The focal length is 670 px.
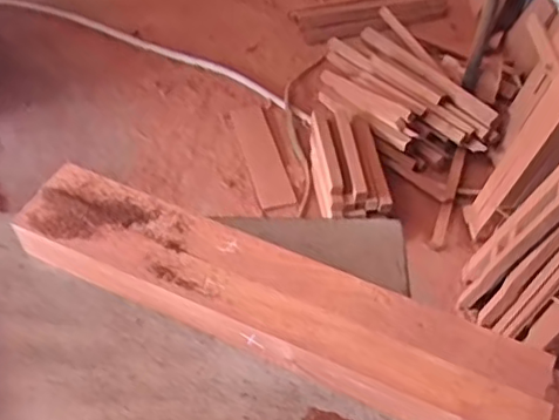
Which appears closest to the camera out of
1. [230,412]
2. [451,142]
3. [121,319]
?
[230,412]

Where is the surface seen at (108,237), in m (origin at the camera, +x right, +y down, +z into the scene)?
(-0.190, 0.033, 0.755)

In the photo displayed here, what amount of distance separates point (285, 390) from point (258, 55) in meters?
1.871

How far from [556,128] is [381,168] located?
47.3 centimetres

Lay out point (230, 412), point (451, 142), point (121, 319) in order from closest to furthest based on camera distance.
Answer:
point (230, 412) → point (121, 319) → point (451, 142)

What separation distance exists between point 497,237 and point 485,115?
1.678 ft

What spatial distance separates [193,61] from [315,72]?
440 mm

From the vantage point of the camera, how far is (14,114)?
2181 millimetres

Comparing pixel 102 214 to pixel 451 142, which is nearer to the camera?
pixel 102 214

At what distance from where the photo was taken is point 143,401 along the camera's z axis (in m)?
0.682

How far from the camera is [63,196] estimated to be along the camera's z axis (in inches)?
31.26

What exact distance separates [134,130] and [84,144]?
15.4 centimetres

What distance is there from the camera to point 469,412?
61.4 cm

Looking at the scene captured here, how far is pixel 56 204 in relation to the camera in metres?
0.785

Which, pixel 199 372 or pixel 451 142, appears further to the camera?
pixel 451 142

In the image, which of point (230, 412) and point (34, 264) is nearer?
point (230, 412)

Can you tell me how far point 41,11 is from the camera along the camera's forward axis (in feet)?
8.142

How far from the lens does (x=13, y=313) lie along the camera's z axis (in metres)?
0.754

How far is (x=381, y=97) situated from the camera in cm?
200.3

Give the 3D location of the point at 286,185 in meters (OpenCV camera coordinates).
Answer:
(0.022, -0.064, 1.983)

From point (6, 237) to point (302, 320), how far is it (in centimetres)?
39.1

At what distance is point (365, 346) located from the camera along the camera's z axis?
0.664 m

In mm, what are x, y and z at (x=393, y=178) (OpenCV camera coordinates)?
(327, -83, 1935)
